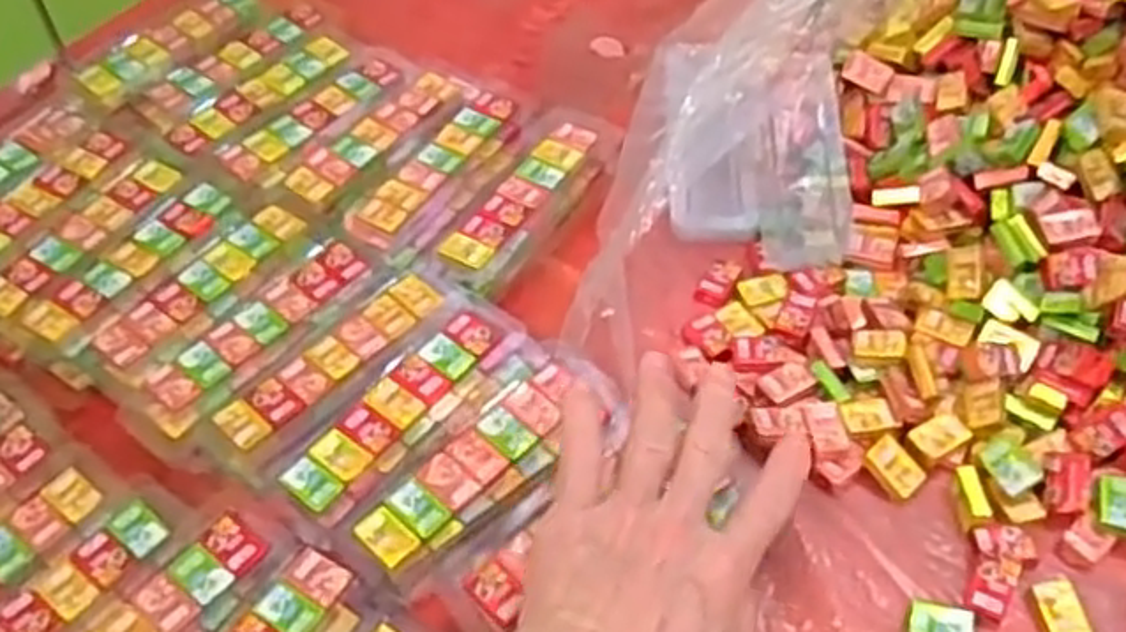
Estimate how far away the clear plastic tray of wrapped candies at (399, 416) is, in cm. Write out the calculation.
Endpoints: (294, 499), (491, 309)
Actual size ≈ 12.5 cm
Apparent size = sqrt((491 - 294)^2 + (499 - 309)^2) = 274 px
Focal length ≈ 1100 px
Depth = focal length * actual size / apparent size = 1100 * 12.5 / 274 = 50.2 cm
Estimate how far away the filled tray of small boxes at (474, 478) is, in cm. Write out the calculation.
Endpoints: (373, 556), (571, 377)
Actual size ≈ 11.7 cm
Apparent size = sqrt((571 - 373)^2 + (556 - 377)^2) = 267 px
Depth = focal length * actual size / apparent size = 1100 * 11.7 / 267 = 48.2 cm
